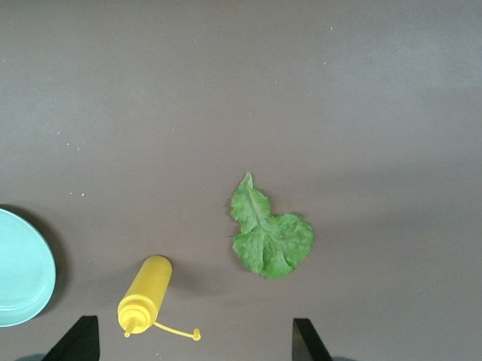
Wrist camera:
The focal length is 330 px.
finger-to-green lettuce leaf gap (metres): 0.356
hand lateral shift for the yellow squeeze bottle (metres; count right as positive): -0.081
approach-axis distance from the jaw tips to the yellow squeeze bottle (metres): 0.210
